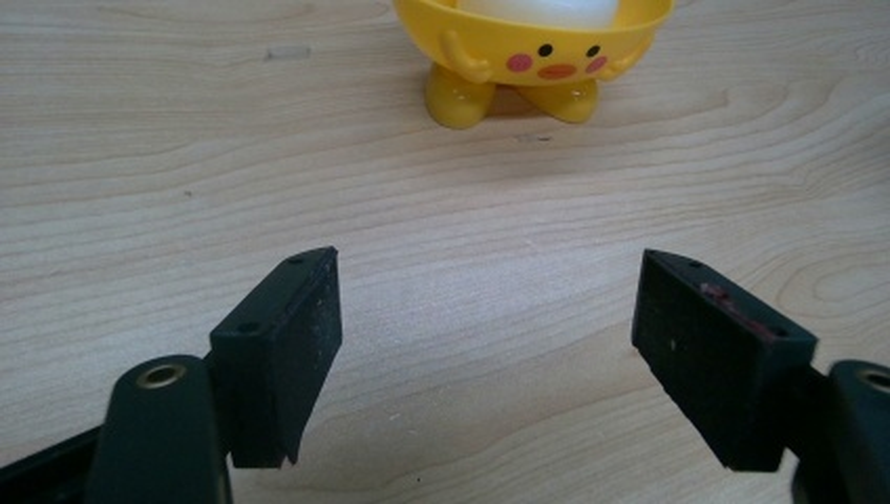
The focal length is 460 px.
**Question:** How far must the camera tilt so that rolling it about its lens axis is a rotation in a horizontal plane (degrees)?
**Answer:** Around 34 degrees

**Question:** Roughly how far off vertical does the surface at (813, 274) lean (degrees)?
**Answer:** Around 90 degrees

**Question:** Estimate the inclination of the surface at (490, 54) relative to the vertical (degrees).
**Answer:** Around 8 degrees

